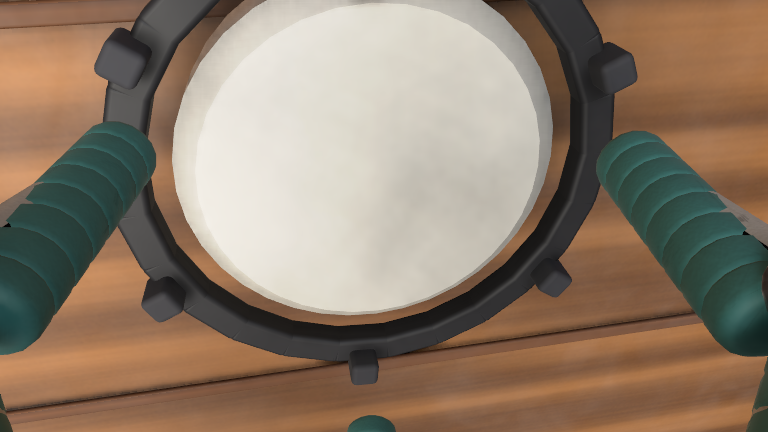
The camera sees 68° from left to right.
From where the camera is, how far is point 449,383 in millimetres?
313

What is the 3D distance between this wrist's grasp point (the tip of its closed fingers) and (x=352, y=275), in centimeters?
6.5

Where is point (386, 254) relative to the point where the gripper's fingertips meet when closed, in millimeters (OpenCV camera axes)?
(3, 1, 61)

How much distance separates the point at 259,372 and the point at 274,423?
1.60 inches

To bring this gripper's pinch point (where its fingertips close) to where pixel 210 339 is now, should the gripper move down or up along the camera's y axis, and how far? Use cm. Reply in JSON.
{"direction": "down", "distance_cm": 4.6}

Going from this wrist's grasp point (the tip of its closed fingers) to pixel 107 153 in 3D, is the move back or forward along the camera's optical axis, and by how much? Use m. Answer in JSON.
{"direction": "back", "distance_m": 0.033}

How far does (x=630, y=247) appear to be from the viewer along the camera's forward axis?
0.282 metres

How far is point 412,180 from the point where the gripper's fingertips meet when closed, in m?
0.054

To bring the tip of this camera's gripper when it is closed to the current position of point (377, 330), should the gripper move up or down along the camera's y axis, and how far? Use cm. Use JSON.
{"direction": "down", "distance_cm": 3.2}

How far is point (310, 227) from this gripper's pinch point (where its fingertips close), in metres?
0.055

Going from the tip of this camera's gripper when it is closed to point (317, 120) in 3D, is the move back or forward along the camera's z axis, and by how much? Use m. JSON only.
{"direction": "forward", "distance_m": 0.031}

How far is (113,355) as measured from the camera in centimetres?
26.0

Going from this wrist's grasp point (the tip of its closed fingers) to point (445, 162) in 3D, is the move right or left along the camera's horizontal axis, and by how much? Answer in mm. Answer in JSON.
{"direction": "right", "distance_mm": 21}

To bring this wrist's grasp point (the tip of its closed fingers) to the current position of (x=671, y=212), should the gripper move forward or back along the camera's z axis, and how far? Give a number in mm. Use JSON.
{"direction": "back", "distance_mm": 40}

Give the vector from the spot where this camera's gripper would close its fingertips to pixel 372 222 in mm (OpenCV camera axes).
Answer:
(-2, -9, 53)

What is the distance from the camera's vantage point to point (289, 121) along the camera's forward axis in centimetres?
15.9

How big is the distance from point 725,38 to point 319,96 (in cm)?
17.5

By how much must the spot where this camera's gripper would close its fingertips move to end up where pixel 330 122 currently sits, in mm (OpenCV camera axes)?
(-13, -38, 32)

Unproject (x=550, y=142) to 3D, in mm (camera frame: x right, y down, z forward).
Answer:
(54, -24, 185)

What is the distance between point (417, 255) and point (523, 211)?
3.9 centimetres
